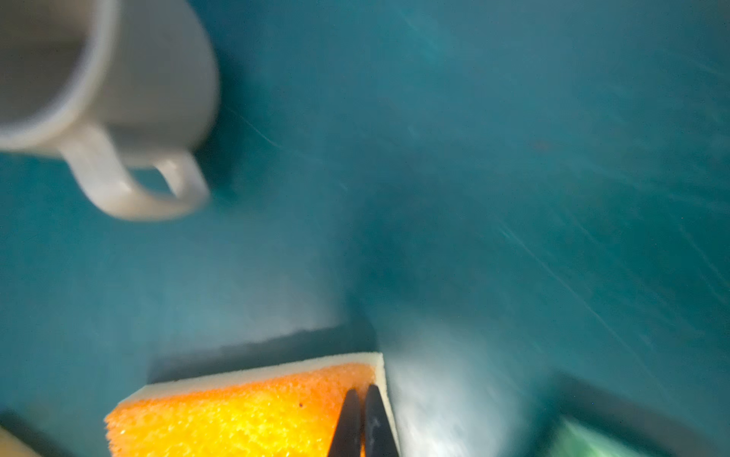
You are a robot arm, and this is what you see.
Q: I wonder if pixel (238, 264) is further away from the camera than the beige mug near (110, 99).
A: Yep.
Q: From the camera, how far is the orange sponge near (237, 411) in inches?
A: I'd estimate 4.2 in.
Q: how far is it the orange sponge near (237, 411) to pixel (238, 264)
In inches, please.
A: 2.3 in or so.
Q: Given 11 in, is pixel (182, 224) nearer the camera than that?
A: Yep.
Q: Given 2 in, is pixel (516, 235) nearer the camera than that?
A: Nope.
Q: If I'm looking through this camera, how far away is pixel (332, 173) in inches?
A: It's roughly 4.3 in from the lens.
